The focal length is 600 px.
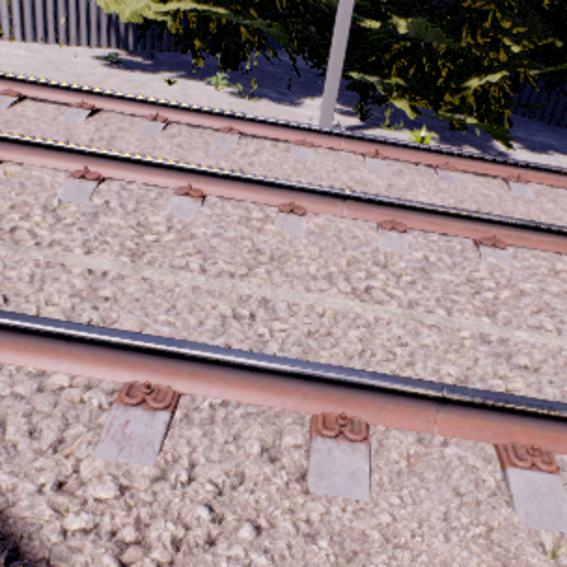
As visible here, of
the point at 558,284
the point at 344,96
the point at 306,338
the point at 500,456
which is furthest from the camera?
the point at 344,96

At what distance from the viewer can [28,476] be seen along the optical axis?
6.60ft

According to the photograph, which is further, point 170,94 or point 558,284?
point 170,94

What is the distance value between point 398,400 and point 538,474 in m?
0.61

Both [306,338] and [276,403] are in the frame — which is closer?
[276,403]

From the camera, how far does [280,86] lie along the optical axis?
10.7 m

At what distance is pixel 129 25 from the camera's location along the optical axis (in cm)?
1165

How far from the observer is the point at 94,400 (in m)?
2.39

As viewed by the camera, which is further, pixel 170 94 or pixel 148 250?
pixel 170 94

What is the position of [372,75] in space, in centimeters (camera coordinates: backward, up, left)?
(-967, 327, -141)

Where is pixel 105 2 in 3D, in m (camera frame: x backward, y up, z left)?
(-9.32, 4.21, 2.68)

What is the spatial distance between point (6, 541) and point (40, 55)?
9796mm

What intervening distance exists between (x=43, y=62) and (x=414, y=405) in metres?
9.02

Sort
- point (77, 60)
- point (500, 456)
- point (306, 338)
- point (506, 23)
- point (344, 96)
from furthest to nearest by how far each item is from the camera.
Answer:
point (344, 96)
point (77, 60)
point (506, 23)
point (306, 338)
point (500, 456)

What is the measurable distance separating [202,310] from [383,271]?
143cm

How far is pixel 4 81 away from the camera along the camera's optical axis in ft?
21.4

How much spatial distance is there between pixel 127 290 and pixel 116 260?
0.47 m

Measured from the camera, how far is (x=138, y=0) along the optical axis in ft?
32.1

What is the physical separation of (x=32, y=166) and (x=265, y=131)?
263 cm

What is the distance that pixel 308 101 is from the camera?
989 centimetres

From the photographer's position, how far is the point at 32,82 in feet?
21.3

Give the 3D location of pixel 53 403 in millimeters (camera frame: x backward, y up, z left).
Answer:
(-2340, -480, 906)

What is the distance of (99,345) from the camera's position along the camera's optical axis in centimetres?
246
